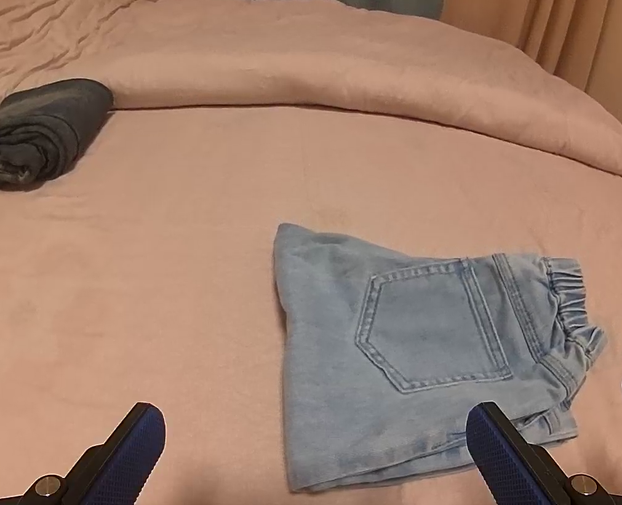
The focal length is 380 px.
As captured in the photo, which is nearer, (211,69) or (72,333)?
(72,333)

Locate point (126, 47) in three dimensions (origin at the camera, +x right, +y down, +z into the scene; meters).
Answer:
(-0.384, -0.440, 0.632)

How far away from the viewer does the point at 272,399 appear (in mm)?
232

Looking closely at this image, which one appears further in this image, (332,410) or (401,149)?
(401,149)

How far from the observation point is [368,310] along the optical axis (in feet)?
0.857

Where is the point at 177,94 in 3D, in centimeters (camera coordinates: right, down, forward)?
(-21.2, -25.6, 53.5)

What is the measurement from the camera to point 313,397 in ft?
0.686

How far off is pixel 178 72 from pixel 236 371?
0.492 meters

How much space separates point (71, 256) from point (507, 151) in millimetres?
620

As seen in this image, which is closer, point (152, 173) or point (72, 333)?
point (72, 333)

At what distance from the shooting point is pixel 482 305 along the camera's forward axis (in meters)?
0.254

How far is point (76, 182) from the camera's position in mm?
399

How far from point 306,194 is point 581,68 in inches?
49.37

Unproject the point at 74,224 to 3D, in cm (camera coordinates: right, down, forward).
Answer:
(-25.2, -3.6, 34.3)

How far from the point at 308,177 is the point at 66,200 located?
290 millimetres

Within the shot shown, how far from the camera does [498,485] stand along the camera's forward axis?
7.6 cm

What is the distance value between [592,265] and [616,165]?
399mm

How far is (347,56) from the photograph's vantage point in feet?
1.824

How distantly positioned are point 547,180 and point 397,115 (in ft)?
0.864

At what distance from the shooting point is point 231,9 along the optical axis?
0.847 metres

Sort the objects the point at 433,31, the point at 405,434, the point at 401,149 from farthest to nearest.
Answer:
the point at 433,31
the point at 401,149
the point at 405,434

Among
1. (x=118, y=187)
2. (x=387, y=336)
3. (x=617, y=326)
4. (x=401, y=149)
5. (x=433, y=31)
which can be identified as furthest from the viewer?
(x=433, y=31)

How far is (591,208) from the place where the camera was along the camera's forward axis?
0.453 meters
